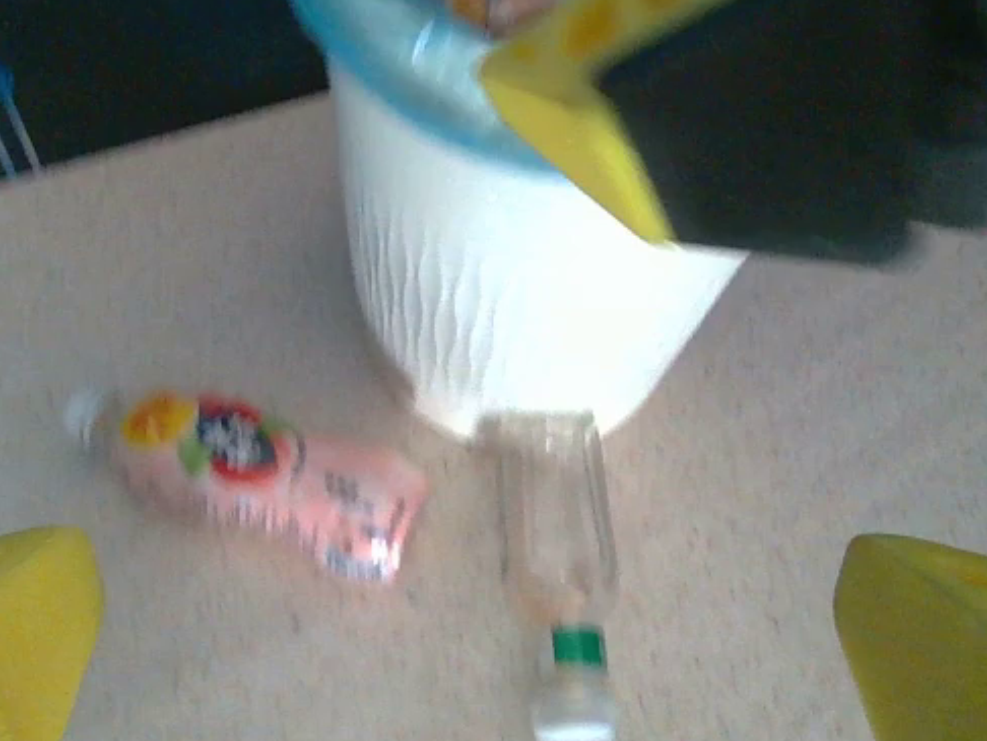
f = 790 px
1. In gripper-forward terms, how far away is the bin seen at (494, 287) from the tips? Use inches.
9.7 in ahead.
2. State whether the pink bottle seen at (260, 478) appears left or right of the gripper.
Left, that's it.
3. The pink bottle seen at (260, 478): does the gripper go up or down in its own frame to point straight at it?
You'd move down.
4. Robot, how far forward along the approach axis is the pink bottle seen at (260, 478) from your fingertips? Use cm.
The pink bottle seen at (260, 478): 25.5 cm.
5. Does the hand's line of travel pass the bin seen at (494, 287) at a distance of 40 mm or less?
No.
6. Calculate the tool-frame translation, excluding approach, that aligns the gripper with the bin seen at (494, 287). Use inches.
It's 0.5 in right and 3.5 in down.
